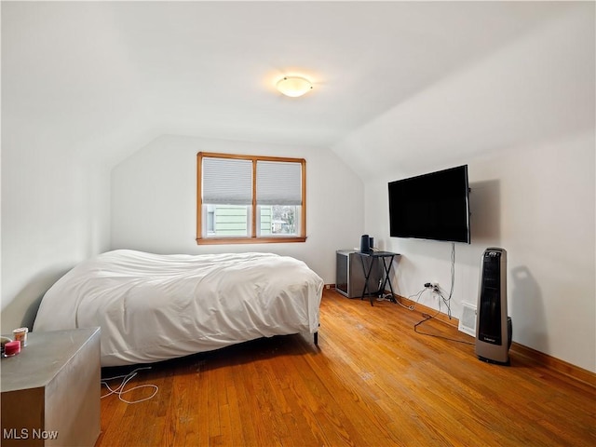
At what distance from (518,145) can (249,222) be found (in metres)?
3.47

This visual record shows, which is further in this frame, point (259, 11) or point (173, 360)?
point (173, 360)

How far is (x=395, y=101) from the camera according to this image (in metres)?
2.95

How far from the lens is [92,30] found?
1.67 metres

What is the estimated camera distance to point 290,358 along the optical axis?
8.21 ft

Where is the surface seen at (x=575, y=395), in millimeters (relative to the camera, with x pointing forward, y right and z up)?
(2008, 1911, -1185)

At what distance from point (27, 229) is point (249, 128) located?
262 centimetres

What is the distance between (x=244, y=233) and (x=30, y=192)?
2813mm

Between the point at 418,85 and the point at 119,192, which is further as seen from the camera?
the point at 119,192

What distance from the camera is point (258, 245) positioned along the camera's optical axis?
4570 millimetres

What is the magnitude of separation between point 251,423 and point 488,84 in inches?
116

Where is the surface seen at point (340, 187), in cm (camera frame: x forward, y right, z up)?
(501, 73, 62)

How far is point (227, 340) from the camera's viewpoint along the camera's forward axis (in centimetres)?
238

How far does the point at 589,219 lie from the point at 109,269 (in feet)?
12.5

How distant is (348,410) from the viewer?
1.82 metres

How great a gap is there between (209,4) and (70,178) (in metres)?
2.02

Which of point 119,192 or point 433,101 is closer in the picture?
point 433,101

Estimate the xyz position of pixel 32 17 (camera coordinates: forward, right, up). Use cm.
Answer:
(136, -124, 96)

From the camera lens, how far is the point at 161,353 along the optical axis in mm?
2193

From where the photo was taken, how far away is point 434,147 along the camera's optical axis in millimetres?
3328

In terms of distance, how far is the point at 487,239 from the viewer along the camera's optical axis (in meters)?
2.97

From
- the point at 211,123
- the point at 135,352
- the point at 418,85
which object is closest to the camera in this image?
the point at 135,352

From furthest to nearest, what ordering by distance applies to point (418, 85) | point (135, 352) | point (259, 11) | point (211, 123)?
1. point (211, 123)
2. point (418, 85)
3. point (135, 352)
4. point (259, 11)
